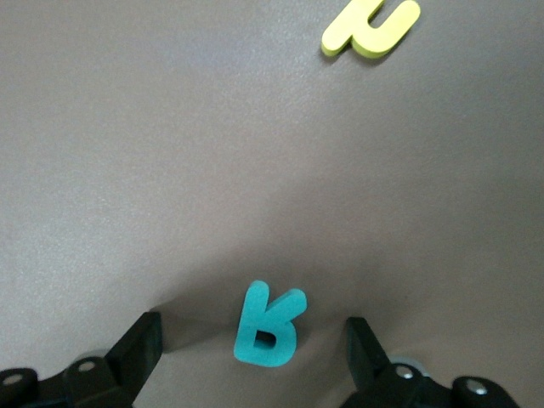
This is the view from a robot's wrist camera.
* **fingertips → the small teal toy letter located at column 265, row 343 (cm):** 2.8
